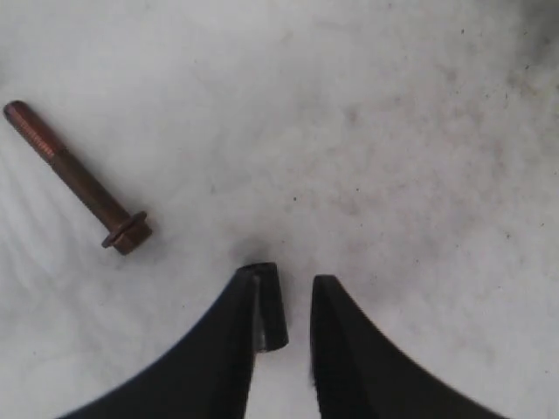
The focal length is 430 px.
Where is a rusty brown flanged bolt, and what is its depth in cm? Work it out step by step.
Location: (128, 230)
Edges: (23, 137), (140, 244)
Apparent span = sqrt((140 - 23)^2 + (244 - 137)^2) = 159 px
Physical span ≈ 6.1 cm
Distance from the camera = focal length * physical span / apparent span = 430 * 6.1 / 159 = 16.5 cm
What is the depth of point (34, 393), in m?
0.167
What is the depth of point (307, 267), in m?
0.197
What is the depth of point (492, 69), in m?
0.228
